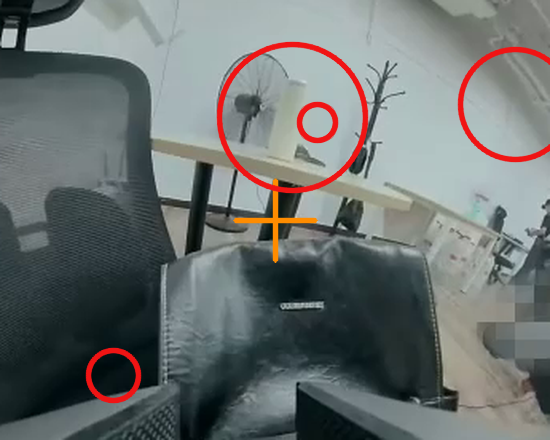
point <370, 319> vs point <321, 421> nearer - point <321, 421>
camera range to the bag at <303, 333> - 18 centimeters
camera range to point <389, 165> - 261 centimeters
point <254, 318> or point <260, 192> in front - point <254, 318>
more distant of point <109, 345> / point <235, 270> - point <109, 345>
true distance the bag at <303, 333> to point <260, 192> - 207 centimeters
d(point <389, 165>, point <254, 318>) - 283 centimeters
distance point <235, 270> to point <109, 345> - 31 centimeters
